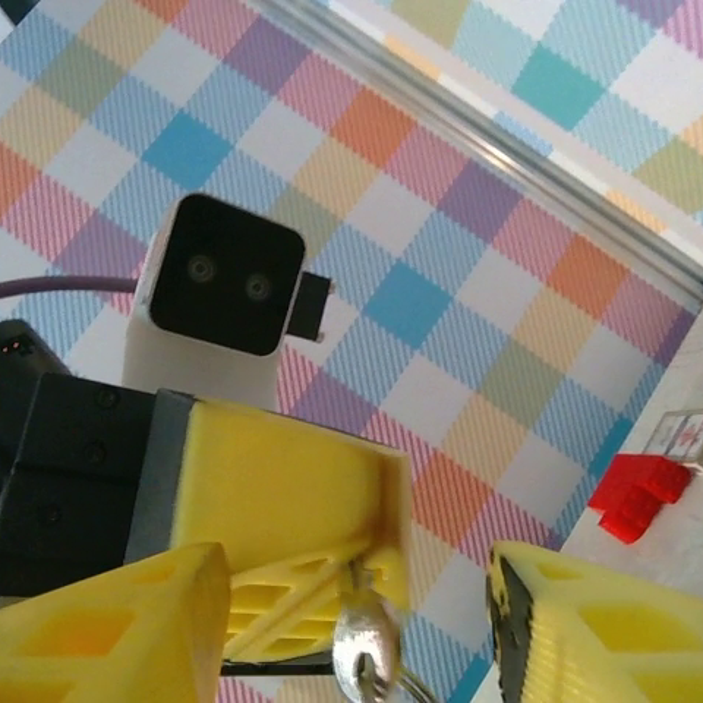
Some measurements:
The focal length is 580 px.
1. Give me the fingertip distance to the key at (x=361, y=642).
The fingertips are 0.4 in from the key at (x=361, y=642).
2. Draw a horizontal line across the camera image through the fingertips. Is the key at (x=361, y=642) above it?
No.
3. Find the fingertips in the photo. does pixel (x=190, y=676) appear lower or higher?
In the photo, pixel (x=190, y=676) appears lower than the fingertips.
